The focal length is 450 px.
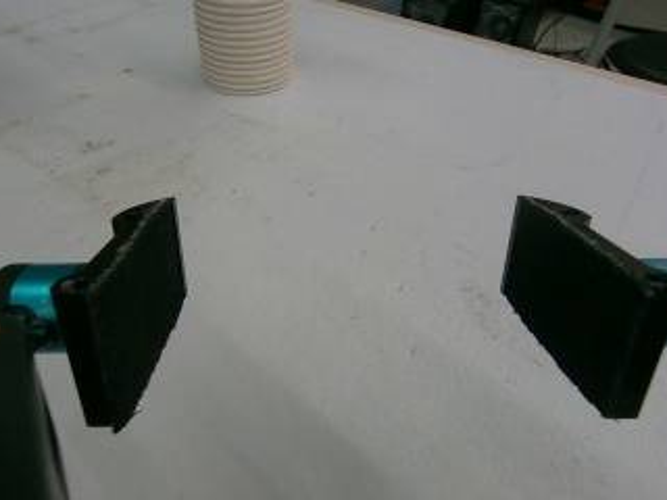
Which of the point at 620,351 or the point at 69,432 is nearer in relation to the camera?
the point at 620,351

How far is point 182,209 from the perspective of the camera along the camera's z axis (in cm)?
24.2

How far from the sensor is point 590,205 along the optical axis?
0.864 ft

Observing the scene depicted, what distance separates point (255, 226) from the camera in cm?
23.5

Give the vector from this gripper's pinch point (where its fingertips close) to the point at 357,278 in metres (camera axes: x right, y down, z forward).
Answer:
(0.009, 0.007, 0.101)

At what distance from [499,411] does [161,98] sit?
0.302 m

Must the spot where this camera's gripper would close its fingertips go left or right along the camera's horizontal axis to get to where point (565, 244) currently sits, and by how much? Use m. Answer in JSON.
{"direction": "right", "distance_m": 0.044}

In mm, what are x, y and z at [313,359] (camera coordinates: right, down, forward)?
(-8, 44, 182)

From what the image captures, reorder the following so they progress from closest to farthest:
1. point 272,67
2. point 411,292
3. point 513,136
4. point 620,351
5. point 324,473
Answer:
point 620,351, point 324,473, point 411,292, point 513,136, point 272,67

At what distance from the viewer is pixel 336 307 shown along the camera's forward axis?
20.1 centimetres

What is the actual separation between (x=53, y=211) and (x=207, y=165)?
8.8 centimetres

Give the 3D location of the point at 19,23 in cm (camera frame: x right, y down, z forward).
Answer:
(-31.0, -22.4, 42.7)

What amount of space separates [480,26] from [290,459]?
70.44 inches

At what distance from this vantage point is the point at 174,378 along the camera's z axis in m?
0.172

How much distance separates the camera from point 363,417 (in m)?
0.166

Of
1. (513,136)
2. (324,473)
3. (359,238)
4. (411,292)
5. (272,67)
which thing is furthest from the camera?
(272,67)

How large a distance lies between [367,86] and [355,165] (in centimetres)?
10.9

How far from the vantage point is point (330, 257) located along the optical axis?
223 mm

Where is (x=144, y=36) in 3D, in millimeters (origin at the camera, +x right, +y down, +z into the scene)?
(-179, -202, 417)

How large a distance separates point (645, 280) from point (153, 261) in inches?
3.57

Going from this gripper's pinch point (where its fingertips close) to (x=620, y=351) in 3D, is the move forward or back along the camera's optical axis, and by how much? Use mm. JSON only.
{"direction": "back", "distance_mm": 34}

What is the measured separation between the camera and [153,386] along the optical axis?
0.169 metres

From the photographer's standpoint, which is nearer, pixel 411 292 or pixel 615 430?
pixel 615 430

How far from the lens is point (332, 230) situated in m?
0.237

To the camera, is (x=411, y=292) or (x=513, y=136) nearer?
(x=411, y=292)

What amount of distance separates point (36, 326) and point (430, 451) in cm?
13.3

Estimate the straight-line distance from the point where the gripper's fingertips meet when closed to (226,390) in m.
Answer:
0.086
